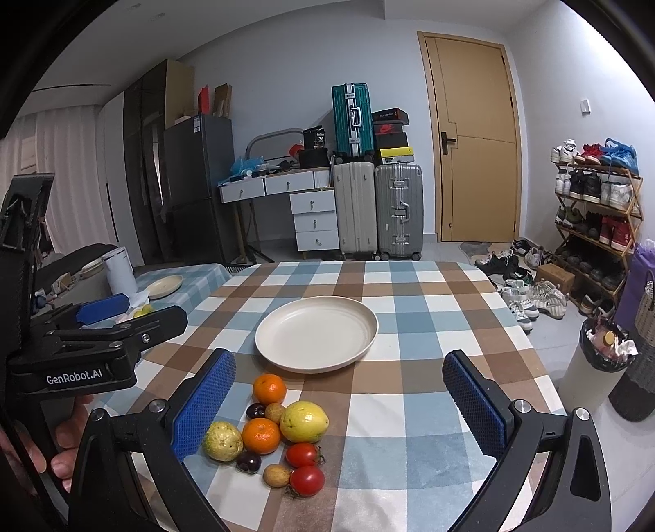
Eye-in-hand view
Check whether the distance from the camera to the empty cream plate at x=316, y=334 is below 0.65 meters. Yes or no?
yes
distance from camera to the green-yellow guava at x=222, y=440 (metres)? No need to be exact. Just the number.
0.20
Range to the yellow lemon at x=303, y=421 (metres)? No need to be exact. Just the number.
0.22
